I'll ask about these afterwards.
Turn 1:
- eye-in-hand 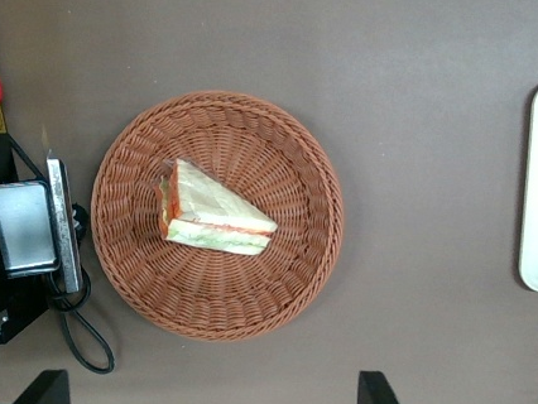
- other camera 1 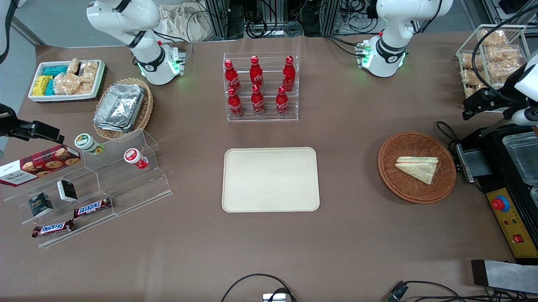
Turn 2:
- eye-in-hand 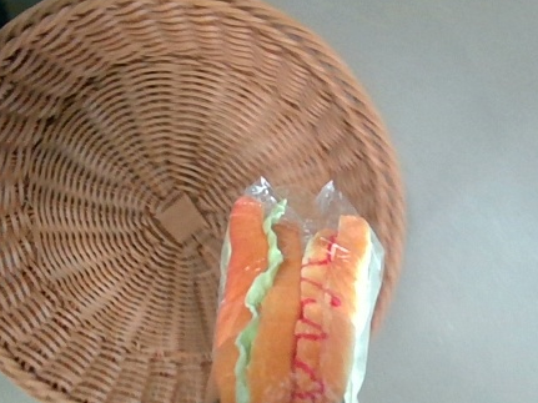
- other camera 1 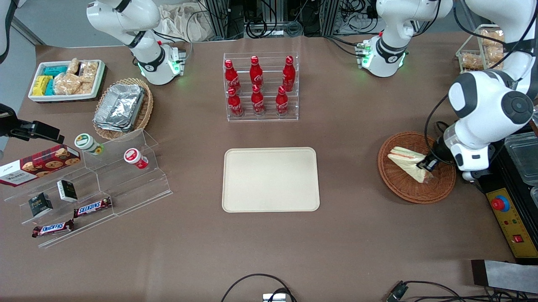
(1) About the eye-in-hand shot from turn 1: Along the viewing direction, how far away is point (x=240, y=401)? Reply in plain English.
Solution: Around 65.5 centimeters.
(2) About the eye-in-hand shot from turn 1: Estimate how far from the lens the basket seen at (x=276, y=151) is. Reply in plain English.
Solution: It's about 59.0 centimeters away.
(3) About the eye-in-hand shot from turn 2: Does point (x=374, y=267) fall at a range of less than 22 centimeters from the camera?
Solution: Yes
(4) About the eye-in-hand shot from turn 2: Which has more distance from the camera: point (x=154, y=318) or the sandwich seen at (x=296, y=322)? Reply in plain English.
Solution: The farther one is point (x=154, y=318).
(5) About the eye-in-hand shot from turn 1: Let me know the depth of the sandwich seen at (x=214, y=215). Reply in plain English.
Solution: Roughly 50.8 centimeters.
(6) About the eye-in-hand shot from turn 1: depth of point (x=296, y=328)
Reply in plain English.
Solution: Close to 64.0 centimeters.
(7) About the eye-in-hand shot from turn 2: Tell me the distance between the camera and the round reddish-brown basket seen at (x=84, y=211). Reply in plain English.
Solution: The depth is 34.7 centimeters.
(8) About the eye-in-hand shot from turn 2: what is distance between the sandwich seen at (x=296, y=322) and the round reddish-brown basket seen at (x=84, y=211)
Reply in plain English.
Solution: They're about 26.2 centimeters apart.
